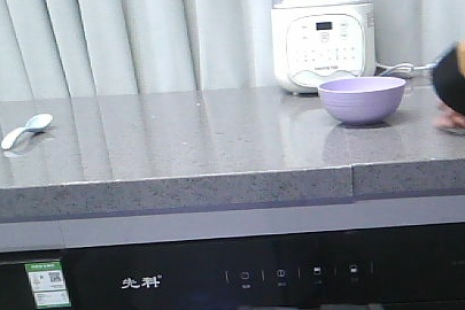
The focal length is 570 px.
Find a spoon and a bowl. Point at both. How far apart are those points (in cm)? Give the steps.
Spoon: at (31, 126), depth ≈ 94.5 cm
Bowl: at (363, 98), depth ≈ 81.6 cm
Gap across the image ≈ 53.5 cm
Depth gap = 94.5 - 81.6 = 12.9 cm
Distance = sqrt(gap across the image^2 + depth gap^2) = sqrt(53.5^2 + 12.9^2) = 55.0 cm
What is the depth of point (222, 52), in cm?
126.4
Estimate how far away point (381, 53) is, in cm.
126.7
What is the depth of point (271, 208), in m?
0.709
